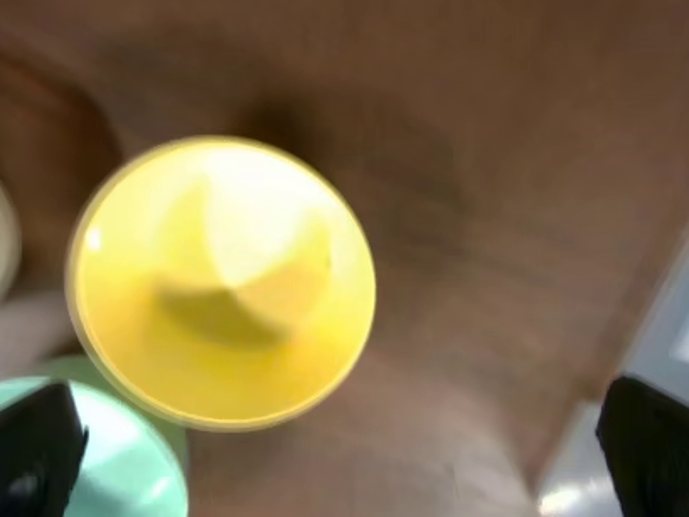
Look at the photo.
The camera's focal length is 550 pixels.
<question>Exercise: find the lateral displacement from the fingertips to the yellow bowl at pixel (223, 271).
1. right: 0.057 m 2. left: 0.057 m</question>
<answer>2. left: 0.057 m</answer>
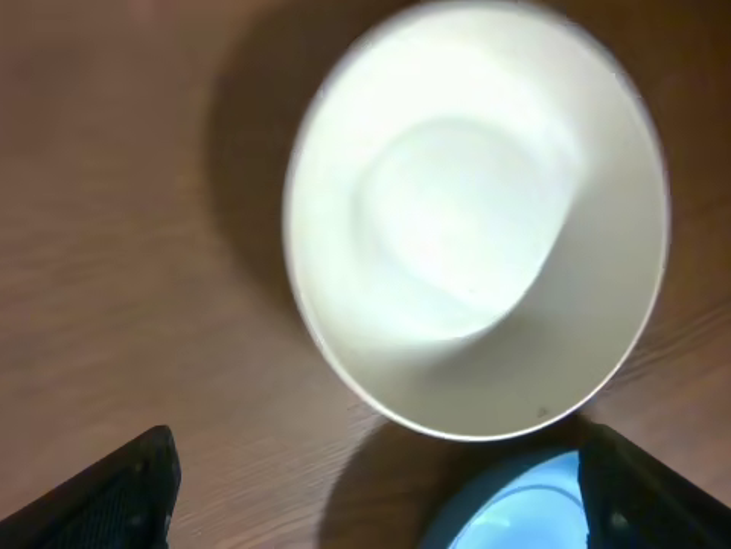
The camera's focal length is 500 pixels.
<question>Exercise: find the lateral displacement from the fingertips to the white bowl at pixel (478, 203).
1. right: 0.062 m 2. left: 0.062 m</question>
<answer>1. right: 0.062 m</answer>
